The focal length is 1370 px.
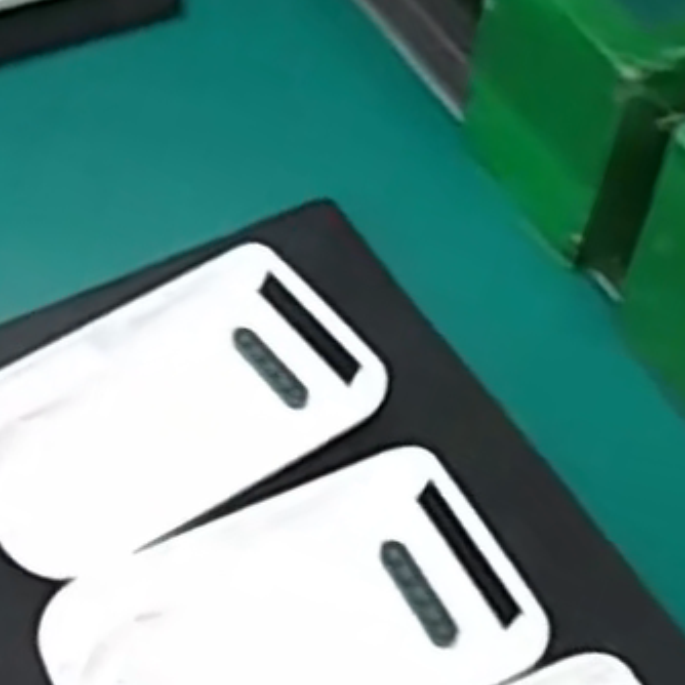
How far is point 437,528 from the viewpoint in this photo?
1.590 ft

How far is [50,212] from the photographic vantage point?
1.994 feet

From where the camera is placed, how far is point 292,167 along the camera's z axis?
2.063ft

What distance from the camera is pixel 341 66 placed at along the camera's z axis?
0.660 meters

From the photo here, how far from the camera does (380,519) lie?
487 millimetres

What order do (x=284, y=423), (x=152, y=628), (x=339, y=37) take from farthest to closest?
(x=339, y=37) → (x=284, y=423) → (x=152, y=628)

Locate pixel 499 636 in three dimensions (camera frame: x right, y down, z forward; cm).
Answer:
(5.3, 10.0, 46.2)

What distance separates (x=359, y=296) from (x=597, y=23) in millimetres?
131

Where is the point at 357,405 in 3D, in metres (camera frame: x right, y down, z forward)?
(0.005, 0.024, 0.519)

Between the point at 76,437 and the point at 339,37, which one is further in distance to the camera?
the point at 339,37

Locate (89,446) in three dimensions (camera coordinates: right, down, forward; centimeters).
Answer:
(-9.3, 3.8, 49.4)

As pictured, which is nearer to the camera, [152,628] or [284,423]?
[152,628]

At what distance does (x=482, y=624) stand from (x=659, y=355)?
143 millimetres

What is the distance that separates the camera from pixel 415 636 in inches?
18.28

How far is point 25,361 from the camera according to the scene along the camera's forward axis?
513 mm

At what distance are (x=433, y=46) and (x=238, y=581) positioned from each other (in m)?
0.316

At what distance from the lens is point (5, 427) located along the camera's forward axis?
49.4cm

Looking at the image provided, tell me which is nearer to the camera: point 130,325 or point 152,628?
point 152,628

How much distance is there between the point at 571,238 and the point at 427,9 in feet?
0.577

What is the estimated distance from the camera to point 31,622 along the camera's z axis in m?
0.448

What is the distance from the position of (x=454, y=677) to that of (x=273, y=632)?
0.204 feet

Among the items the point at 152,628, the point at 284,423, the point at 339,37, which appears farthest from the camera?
the point at 339,37

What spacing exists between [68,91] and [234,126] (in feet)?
0.258
